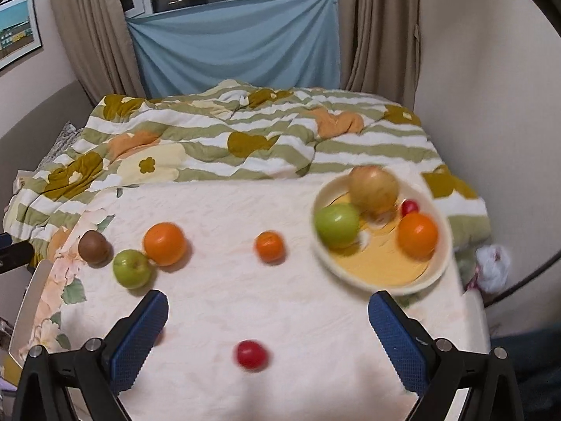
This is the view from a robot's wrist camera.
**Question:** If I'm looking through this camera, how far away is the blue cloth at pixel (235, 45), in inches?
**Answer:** roughly 45.2 in

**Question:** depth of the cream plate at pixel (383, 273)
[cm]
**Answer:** roughly 25.9 cm

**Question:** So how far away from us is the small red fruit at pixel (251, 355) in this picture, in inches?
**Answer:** roughly 7.9 in

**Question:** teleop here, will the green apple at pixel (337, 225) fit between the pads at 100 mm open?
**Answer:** yes

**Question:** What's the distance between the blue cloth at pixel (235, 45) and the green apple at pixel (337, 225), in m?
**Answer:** roughly 1.437 m

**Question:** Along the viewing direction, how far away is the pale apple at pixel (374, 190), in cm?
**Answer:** roughly 27.0 cm

